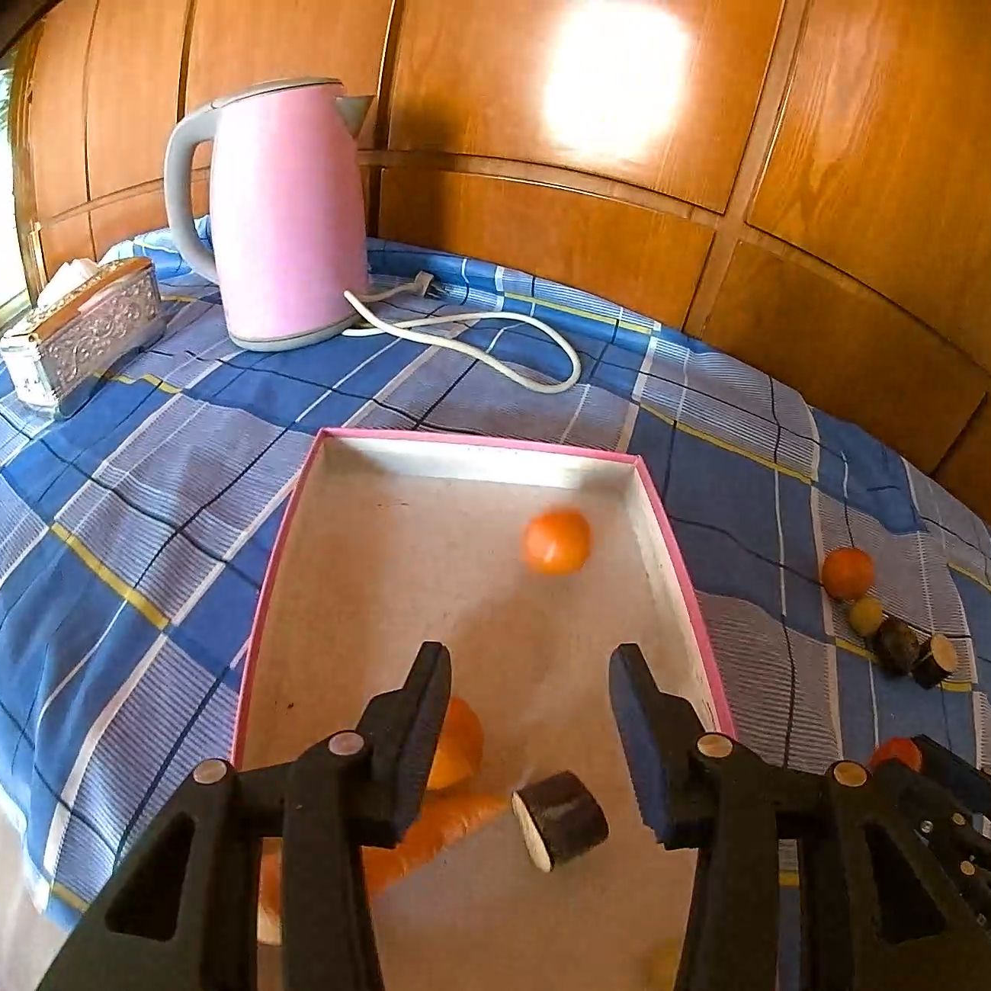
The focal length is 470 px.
Query: I'd like to know the width of the orange. Round it.
Result: Something like 3 centimeters.
Query: For the orange and the pink kettle, whose distance to the camera is larger?
Result: The pink kettle, I'd say.
Query: Okay, the pink-rimmed tray versus the carrot: which one's closer to the camera?
Result: It's the carrot.
